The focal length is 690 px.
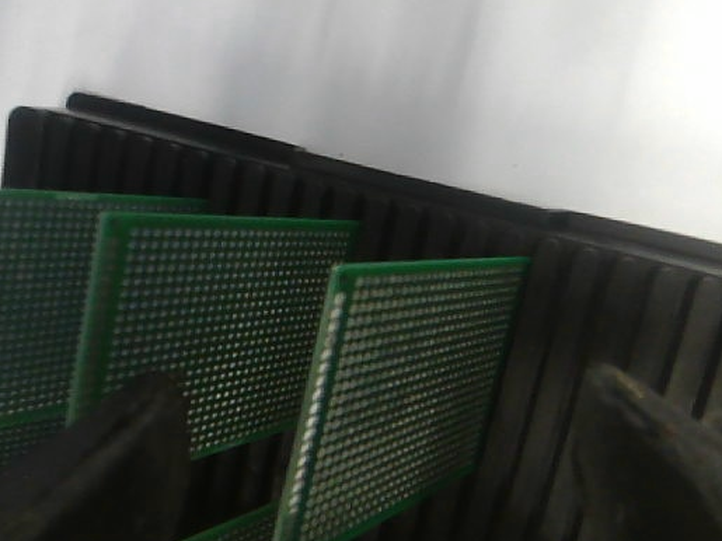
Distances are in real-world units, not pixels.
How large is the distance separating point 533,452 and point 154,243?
11.0 centimetres

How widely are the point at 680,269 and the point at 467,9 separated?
10.5 cm

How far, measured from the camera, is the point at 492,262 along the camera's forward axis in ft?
0.54

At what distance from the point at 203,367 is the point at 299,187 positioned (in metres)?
0.06

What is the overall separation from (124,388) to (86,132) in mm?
140

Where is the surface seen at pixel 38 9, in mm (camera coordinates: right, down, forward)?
(-122, -99, 261)

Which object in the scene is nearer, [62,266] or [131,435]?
[131,435]

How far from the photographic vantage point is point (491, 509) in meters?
0.19

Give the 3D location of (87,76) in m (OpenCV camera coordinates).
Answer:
(-0.101, -0.072, 0.256)

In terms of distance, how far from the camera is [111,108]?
0.25m

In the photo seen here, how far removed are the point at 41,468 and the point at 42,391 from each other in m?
0.10

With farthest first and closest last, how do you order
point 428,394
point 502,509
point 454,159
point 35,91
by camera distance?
1. point 35,91
2. point 454,159
3. point 502,509
4. point 428,394

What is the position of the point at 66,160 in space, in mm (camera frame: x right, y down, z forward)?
(-92, -34, 217)

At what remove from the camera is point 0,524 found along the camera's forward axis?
2.71 inches

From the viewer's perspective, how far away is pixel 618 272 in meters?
0.17

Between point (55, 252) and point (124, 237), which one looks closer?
point (124, 237)

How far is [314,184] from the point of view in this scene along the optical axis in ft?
0.64

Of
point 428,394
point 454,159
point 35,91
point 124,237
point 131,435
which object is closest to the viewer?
point 131,435

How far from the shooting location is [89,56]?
0.838 ft

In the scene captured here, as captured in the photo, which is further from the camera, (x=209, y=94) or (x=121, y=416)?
(x=209, y=94)

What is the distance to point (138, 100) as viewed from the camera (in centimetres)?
25.0

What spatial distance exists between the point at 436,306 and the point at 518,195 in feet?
0.25

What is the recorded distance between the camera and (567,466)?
179 millimetres
